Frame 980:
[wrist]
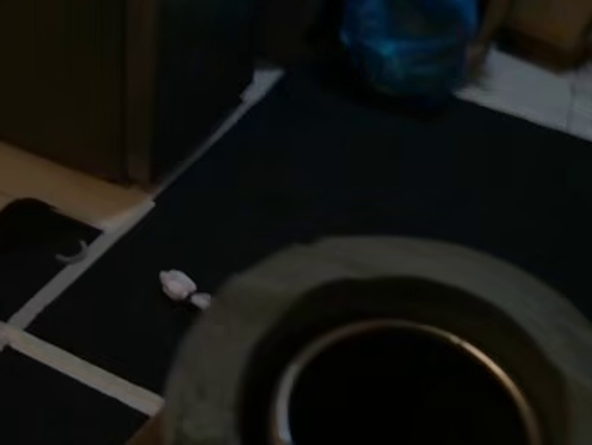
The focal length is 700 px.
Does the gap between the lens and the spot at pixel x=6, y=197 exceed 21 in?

yes

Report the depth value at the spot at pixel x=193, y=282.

37.8 in

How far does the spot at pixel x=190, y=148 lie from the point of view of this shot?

49.4 in

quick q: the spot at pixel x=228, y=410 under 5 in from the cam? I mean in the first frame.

yes

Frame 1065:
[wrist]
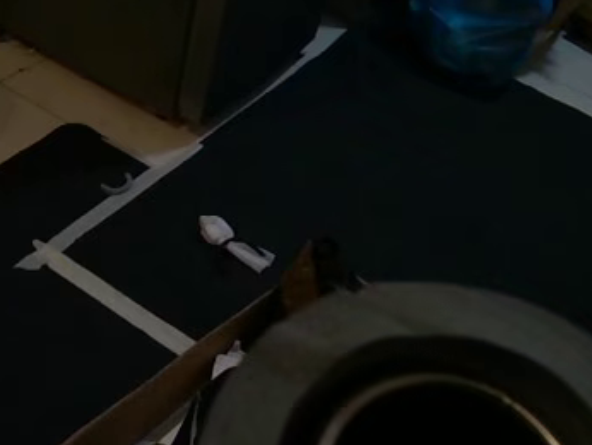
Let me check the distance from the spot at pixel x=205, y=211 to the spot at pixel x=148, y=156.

5.8 in

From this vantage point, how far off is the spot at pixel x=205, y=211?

40.9 in

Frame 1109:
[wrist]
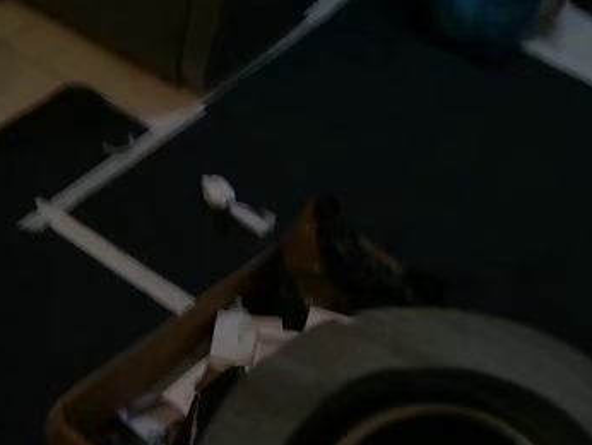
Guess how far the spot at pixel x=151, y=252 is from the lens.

35.3 in

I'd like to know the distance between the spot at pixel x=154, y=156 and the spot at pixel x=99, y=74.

8.5 in

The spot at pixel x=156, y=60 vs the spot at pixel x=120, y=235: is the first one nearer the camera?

no

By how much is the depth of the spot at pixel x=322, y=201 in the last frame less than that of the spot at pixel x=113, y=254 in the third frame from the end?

11.6 in

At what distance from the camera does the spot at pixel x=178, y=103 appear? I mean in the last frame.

44.8 in

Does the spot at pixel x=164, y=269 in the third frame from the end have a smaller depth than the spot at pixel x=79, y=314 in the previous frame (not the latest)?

no

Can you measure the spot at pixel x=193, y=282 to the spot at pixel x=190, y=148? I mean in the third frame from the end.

14.6 in

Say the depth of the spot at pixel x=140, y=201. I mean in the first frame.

44.5 in

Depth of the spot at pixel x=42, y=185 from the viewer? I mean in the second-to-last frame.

38.7 in

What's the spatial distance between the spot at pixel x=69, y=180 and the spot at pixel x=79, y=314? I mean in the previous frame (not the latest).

9.9 in

